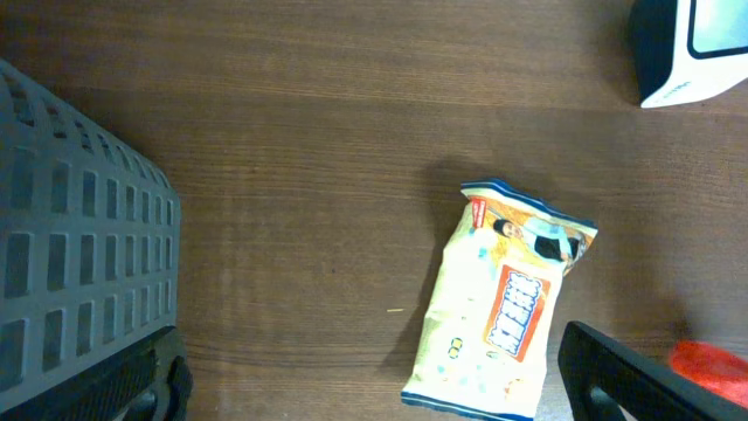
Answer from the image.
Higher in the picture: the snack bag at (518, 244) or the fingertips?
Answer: The snack bag at (518, 244) is higher in the picture.
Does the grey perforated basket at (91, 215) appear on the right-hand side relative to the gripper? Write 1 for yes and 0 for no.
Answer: 0
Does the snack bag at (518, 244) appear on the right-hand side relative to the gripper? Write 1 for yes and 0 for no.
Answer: 1
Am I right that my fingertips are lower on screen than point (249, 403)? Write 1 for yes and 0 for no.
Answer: 0.
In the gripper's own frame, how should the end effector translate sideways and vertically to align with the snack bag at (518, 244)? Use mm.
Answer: Aligning the claw with the snack bag at (518, 244) in gripper coordinates takes 127mm right and 104mm down.
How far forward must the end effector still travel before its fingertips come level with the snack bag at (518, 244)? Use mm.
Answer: The along-axis distance from the fingertips to the snack bag at (518, 244) works out to 220mm.
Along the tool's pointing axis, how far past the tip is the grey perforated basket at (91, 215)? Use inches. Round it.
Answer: The remaining forward travel before the fingers are even with the grey perforated basket at (91, 215) is 4in.
